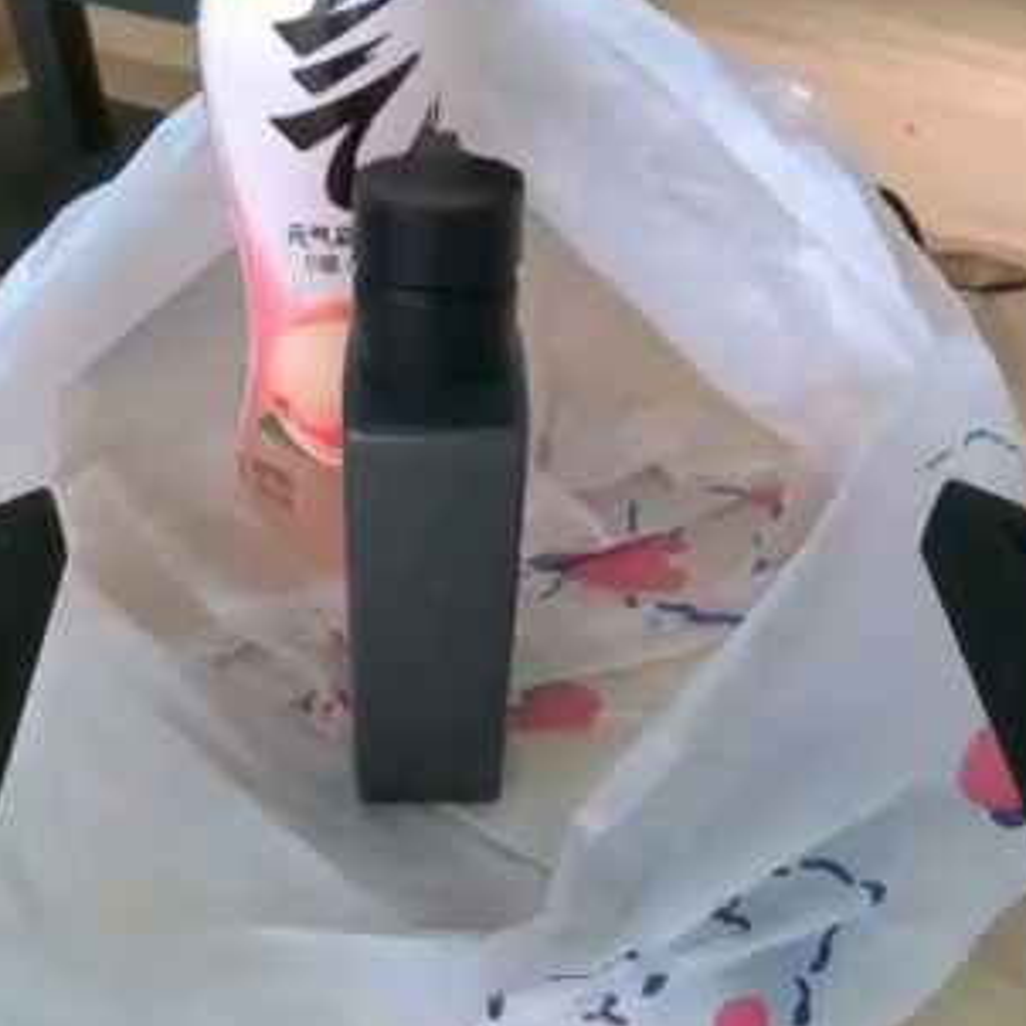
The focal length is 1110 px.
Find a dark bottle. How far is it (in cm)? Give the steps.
Position in the image: (436, 446)
Edges: (344, 468), (524, 468)
Size in the image = 524 - 344 = 180 px
Actual size: about 3.2 cm
Distance from the camera = focal length * actual size / size in the image = 1110 * 3.2 / 180 = 19.7 cm
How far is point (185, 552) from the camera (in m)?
0.323
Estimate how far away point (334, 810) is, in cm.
25.0
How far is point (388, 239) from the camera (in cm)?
19.6
